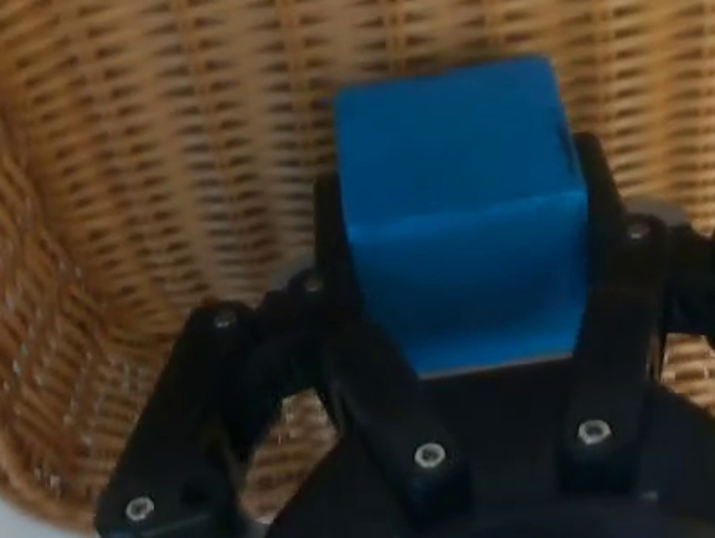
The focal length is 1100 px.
Q: what is distance of the spot at (174, 86) to the camera
Roughly is fine.
A: approximately 287mm
Q: What's the camera depth reading for the spot at (158, 526)? Roughly is fine.
A: approximately 146mm
Q: What's the distance to the spot at (190, 131) from the camera position? Roughly is fine.
A: approximately 295mm
Q: how far away is the spot at (51, 533) from the camera in this shot
Roughly is fine.
A: approximately 421mm
Q: How far is the spot at (33, 182) from me, looking through this camera? Roughly is fine.
A: approximately 303mm
